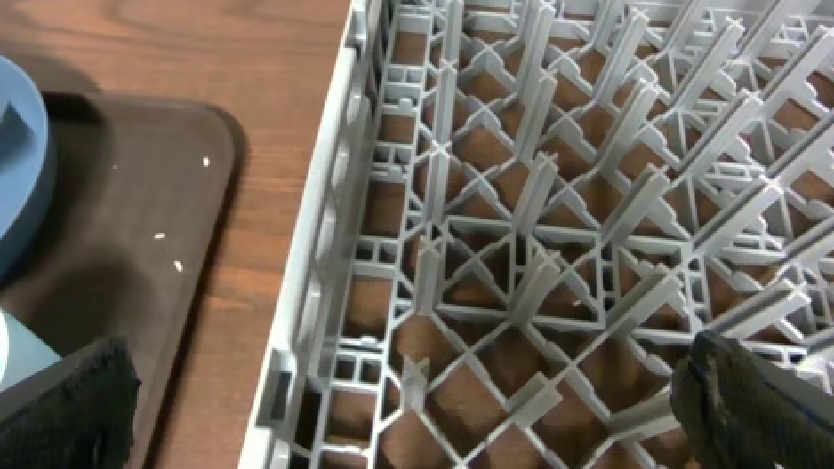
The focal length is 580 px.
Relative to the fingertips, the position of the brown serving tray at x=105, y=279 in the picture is higher.
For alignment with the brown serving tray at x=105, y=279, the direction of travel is left.
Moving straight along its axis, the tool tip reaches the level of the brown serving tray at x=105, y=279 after 214 millimetres.
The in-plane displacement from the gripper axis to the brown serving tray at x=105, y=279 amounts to 177 millimetres to the left and 130 millimetres down.
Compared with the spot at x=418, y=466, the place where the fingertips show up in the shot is higher.
